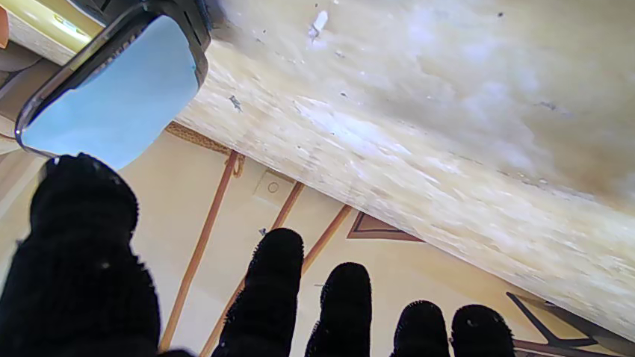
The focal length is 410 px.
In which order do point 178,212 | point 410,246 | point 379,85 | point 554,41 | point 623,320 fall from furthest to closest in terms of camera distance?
point 178,212 > point 410,246 > point 623,320 > point 379,85 > point 554,41

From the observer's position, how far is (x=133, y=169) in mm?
578

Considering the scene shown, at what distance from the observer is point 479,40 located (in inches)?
4.23

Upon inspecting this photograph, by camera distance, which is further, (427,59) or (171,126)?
(171,126)

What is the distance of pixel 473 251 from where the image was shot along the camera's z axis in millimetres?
376

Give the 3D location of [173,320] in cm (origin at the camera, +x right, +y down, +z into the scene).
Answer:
(-18.7, 18.5, 51.6)

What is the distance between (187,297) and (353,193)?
0.911 feet

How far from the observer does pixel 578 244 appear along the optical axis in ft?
0.711

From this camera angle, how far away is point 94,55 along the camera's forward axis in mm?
122

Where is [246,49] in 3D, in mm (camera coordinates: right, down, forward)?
(-32, -59, 190)

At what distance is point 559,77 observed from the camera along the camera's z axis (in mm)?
106

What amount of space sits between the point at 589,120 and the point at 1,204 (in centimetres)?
65.9

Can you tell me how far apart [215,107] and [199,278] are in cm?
28.1

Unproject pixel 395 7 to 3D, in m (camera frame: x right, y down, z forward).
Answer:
(0.021, -0.045, 0.112)

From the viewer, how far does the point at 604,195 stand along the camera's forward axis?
0.153m

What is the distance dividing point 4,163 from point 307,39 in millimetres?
593

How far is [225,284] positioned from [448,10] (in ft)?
1.584

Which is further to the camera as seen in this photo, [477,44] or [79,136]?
[79,136]

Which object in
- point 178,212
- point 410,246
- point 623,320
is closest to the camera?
point 623,320

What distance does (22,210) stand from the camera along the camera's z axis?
538 mm

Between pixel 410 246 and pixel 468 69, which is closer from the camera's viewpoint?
pixel 468 69

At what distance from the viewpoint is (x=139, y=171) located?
0.577 meters

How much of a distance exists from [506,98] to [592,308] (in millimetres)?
320
